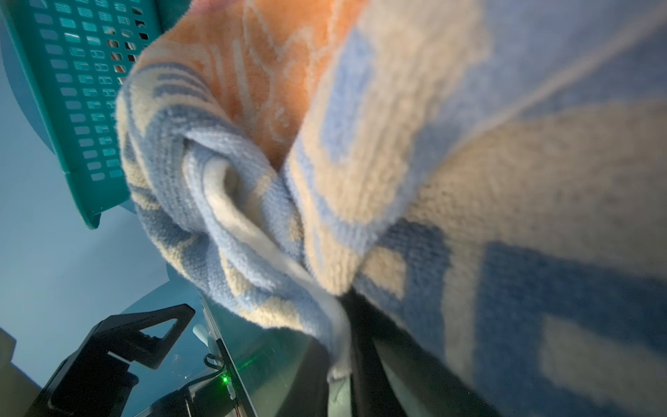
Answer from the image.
Work out whether the spot at [74, 173] or the spot at [124, 300] is the more distant one. Tell me briefly.
=> Probably the spot at [124, 300].
Let me know the depth of the spot at [57, 148]. Tell me briefly.
=> The spot at [57, 148] sits about 197 millimetres away.
From the camera's point of view, is the spot at [310, 325] or the spot at [273, 366] farther away? Tell me briefly.
=> The spot at [273, 366], by depth.
How much distance lies between the spot at [273, 366] and the spot at [133, 175], point to point? Tell me briefly.
=> It's about 206 millimetres.
What is the depth value of the spot at [153, 106]? Tell me briefly.
=> Somewhere near 67 millimetres.
Camera distance of the spot at [133, 175]? Tell me briefly.
=> Somewhere near 83 millimetres.
